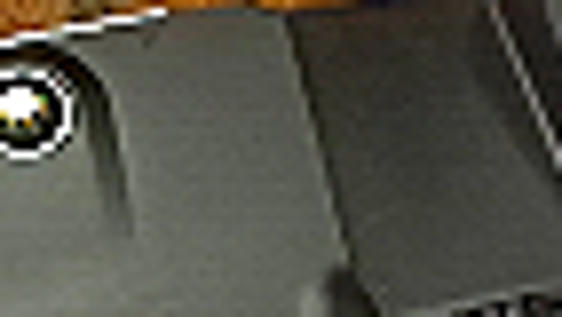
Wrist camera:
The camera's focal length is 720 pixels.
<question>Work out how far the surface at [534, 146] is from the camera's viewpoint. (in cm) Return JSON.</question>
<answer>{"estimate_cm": 51.3}</answer>
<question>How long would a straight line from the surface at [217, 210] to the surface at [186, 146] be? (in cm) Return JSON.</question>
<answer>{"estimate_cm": 4.4}</answer>
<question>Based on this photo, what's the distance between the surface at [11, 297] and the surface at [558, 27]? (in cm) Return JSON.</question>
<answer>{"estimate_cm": 40.2}</answer>
